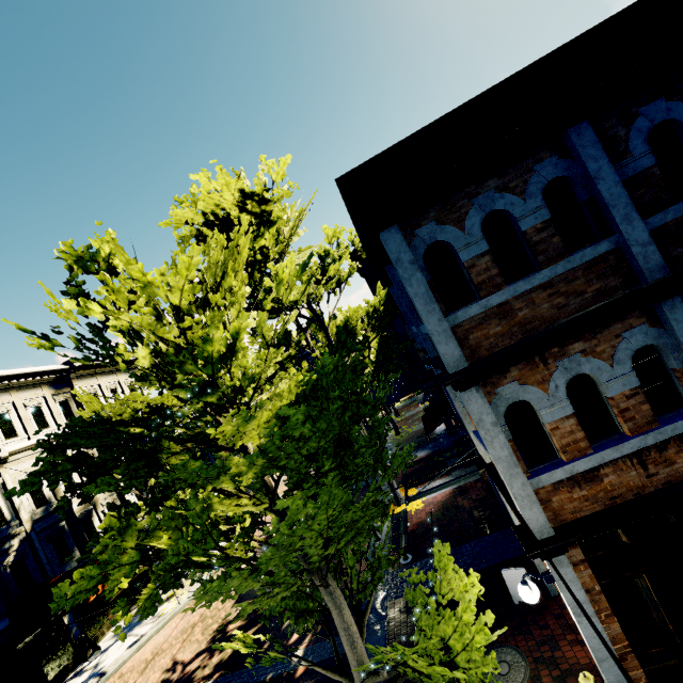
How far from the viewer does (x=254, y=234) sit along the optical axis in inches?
514

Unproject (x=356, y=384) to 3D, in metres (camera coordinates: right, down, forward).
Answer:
(0.27, 0.74, 5.88)

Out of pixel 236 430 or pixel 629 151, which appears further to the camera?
pixel 629 151

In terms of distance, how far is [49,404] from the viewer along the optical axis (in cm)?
1945

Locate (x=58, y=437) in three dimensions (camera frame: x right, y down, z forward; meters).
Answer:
(-3.91, 1.32, 4.71)

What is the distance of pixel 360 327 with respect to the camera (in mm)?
16172

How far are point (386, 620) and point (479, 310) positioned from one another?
9446 millimetres

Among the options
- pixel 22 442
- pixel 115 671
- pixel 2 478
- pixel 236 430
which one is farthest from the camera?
pixel 22 442

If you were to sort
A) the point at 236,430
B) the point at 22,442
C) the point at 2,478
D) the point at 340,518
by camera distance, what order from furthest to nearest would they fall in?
the point at 22,442
the point at 2,478
the point at 340,518
the point at 236,430

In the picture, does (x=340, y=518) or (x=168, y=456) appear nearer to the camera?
(x=340, y=518)

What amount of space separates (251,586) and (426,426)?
36.1 feet

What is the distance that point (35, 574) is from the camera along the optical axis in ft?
51.3

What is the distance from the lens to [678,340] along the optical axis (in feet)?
15.9

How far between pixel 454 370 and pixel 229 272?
4095 millimetres

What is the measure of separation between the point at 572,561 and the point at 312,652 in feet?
28.2

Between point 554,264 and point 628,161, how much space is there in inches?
67.4

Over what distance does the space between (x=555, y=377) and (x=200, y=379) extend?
5.19 m

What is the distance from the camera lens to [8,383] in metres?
17.9

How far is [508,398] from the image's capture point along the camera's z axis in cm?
530

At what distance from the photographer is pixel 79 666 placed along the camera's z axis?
50.2 ft

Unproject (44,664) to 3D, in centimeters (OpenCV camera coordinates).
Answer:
(-1254, 1363, 1441)

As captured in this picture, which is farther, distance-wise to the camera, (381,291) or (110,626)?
(110,626)

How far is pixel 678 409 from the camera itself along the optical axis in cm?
514
